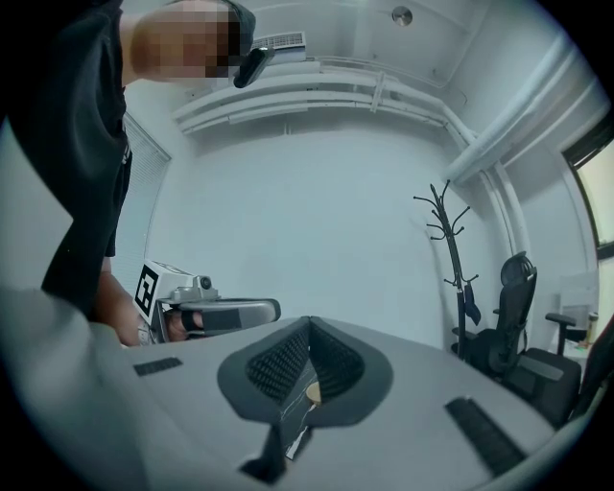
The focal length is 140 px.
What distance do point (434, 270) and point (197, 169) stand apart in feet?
8.28

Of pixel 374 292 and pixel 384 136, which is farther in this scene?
pixel 384 136

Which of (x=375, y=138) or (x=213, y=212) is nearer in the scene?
(x=213, y=212)

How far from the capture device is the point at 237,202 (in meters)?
1.14

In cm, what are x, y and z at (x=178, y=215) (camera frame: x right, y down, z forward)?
(-128.9, -29.8, 112.8)

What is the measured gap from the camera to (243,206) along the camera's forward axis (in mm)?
1129

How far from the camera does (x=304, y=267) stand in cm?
101.7

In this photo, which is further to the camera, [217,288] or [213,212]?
[213,212]

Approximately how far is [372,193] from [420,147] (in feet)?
3.44

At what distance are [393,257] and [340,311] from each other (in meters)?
0.57

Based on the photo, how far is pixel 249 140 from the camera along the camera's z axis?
1.30m

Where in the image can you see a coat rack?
(457, 272)

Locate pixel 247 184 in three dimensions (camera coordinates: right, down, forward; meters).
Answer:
(-0.547, -0.542, 1.176)

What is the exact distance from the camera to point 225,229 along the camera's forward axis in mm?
1087

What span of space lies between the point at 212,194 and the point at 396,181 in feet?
5.62

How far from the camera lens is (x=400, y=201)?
1108 mm

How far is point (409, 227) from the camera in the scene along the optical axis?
1.06 meters

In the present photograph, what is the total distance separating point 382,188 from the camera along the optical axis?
1.14 metres
